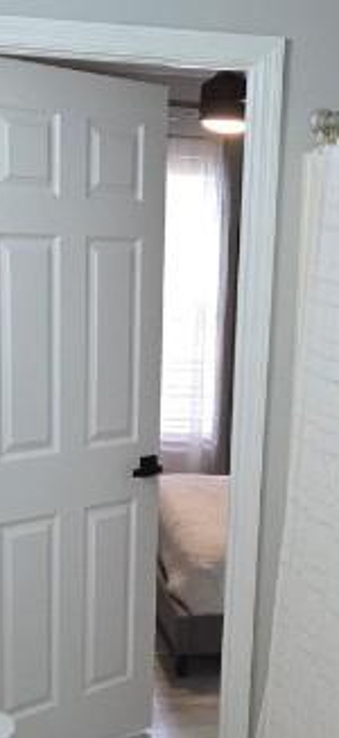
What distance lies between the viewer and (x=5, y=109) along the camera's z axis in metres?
3.31

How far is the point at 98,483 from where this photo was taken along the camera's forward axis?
365 centimetres

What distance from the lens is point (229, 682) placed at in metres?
3.40

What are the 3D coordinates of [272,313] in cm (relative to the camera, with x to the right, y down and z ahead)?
(28, -15, 326)

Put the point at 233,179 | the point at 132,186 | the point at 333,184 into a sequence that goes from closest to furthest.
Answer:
the point at 333,184, the point at 132,186, the point at 233,179

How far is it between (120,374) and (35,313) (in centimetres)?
38

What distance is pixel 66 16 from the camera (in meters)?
3.14

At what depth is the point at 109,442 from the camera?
3.67m

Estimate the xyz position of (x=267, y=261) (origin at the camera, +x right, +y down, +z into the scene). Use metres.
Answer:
(0.27, -0.28, 3.25)

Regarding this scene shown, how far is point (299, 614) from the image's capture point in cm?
306

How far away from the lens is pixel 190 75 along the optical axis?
6074mm

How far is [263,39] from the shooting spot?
126 inches

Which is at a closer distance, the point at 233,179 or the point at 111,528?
the point at 111,528

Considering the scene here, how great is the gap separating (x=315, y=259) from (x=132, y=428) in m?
0.91

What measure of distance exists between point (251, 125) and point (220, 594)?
1765 mm

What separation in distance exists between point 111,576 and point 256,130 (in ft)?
4.69

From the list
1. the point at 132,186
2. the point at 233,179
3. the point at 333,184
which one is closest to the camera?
the point at 333,184

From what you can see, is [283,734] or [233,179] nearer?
[283,734]

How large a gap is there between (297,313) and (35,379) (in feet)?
2.53

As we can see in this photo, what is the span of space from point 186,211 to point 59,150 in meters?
3.03

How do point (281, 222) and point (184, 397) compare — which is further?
point (184, 397)

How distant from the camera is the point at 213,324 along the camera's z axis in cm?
651

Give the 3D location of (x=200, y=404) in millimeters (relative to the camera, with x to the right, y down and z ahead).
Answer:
(168, 197, 6544)
